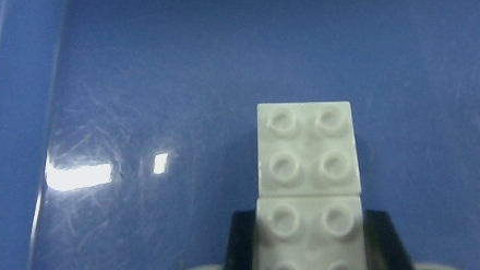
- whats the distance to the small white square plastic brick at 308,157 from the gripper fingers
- About 0.027 m
